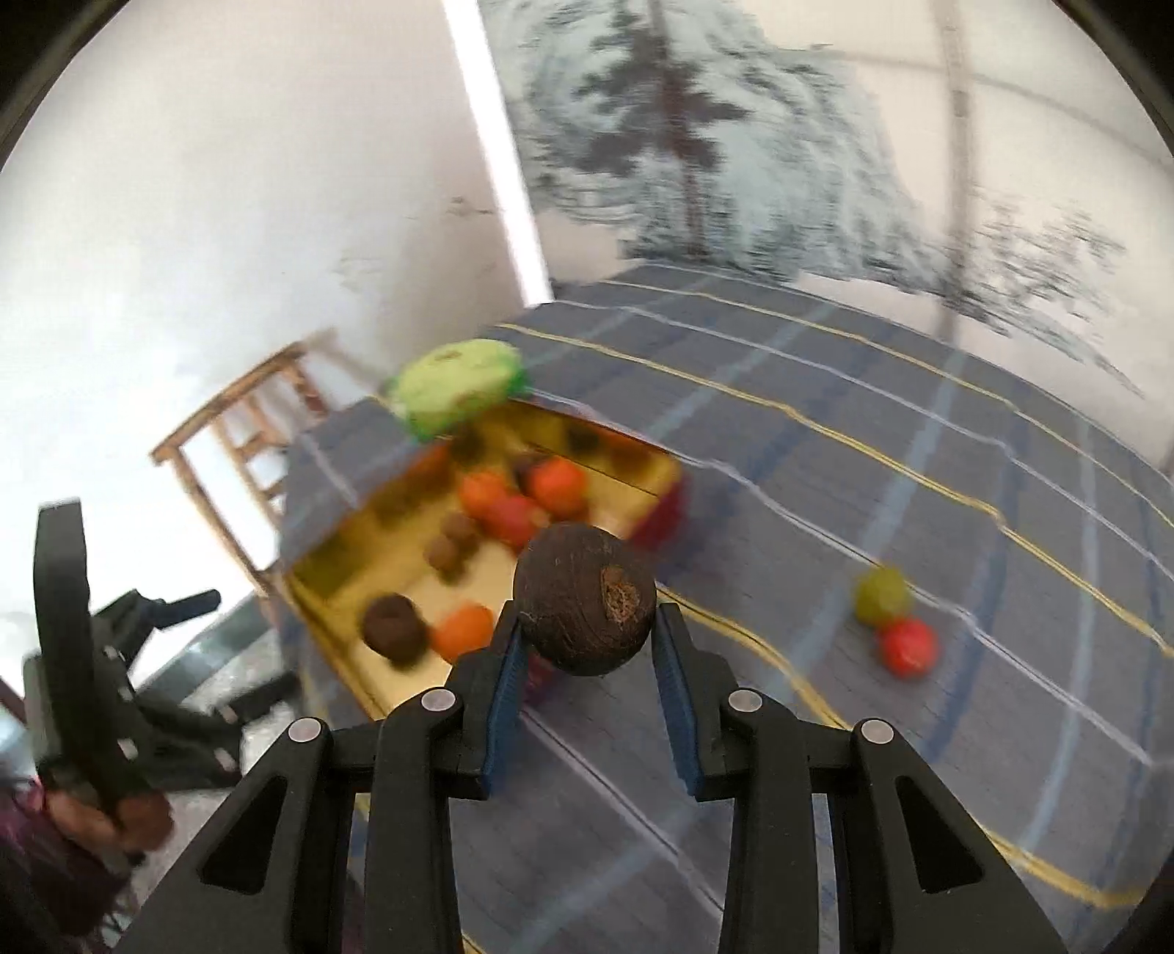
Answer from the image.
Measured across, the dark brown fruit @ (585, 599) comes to 0.037m.
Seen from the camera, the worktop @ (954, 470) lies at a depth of 0.293m.
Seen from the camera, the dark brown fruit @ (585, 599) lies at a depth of 0.102m.
